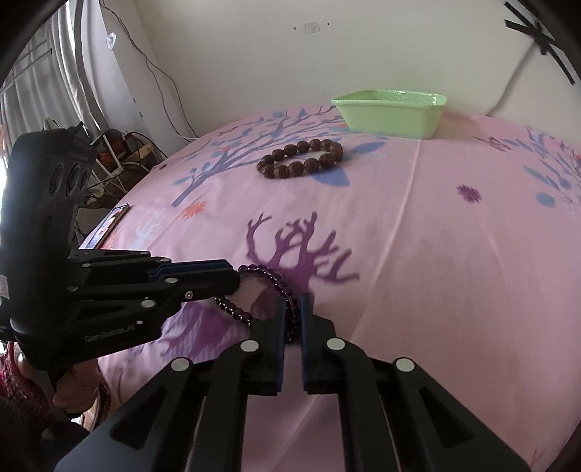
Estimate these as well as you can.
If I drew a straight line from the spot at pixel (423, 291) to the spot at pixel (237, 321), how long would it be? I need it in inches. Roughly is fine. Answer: I'd say 5 inches.
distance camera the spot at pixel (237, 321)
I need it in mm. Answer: The camera is 134 millimeters from the spot at pixel (237, 321).
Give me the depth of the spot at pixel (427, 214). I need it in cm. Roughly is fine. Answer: Roughly 15 centimeters from the viewpoint.
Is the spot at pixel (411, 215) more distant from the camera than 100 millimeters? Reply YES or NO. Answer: YES
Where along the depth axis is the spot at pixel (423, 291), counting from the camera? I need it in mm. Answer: 111 millimeters.
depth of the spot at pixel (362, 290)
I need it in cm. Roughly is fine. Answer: Estimated at 12 centimeters.
